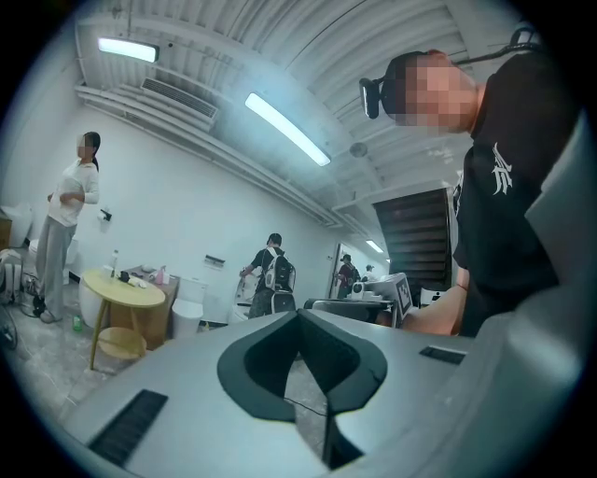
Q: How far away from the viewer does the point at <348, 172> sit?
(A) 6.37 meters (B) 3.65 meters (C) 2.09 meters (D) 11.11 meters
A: C
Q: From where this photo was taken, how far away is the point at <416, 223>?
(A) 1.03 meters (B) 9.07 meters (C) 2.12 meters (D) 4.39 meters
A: C
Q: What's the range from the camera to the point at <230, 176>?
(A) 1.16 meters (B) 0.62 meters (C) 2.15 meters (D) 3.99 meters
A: C
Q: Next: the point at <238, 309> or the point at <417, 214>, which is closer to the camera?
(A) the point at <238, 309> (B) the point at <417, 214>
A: A
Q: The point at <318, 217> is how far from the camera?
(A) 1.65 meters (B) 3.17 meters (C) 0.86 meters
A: B
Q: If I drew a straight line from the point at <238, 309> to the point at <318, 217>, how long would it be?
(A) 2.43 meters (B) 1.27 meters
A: A
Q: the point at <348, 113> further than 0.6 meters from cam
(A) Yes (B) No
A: A
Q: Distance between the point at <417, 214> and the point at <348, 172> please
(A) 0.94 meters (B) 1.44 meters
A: B
